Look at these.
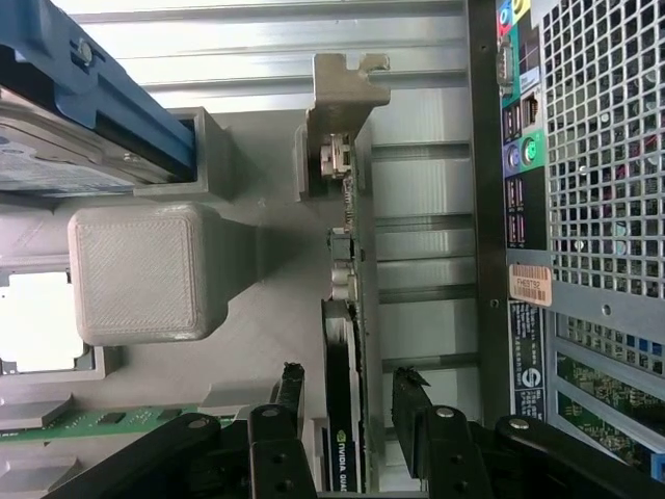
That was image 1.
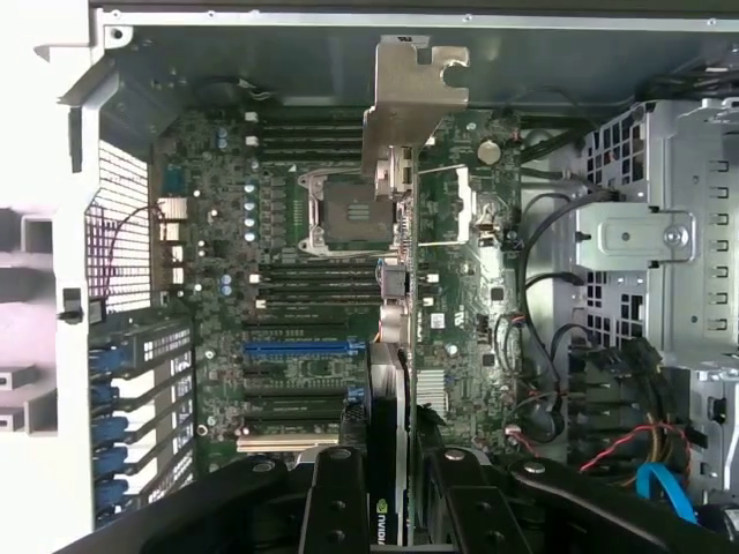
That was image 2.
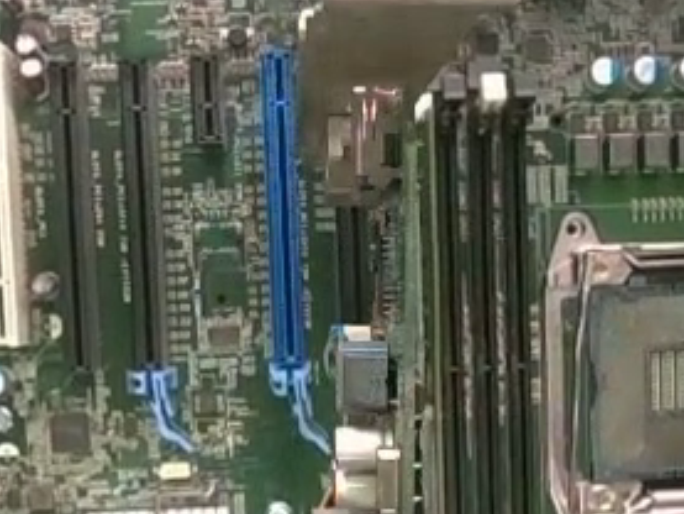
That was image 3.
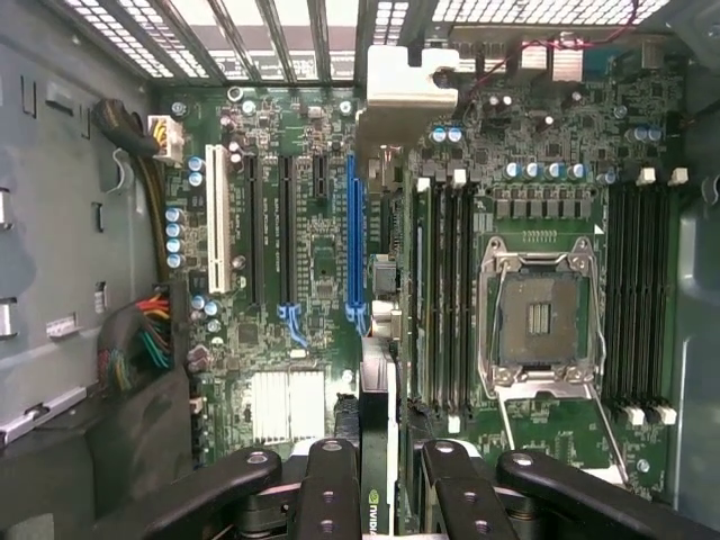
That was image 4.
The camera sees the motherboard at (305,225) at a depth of 11 in.
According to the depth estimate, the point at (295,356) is 11 in from the camera.
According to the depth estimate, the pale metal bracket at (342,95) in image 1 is 4 in from the camera.
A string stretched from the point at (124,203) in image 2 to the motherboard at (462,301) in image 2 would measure 11 in.
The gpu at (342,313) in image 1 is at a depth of 6 in.
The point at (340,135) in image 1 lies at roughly 6 in from the camera.
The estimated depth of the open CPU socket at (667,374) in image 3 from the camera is 12 in.
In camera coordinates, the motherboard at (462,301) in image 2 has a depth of 16 in.
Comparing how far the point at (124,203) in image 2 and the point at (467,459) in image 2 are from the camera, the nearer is the point at (467,459) in image 2.
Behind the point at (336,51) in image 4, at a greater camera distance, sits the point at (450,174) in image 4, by 2 in.
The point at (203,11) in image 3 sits 12 in from the camera.
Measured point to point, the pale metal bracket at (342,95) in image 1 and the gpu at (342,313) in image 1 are 3 in apart.
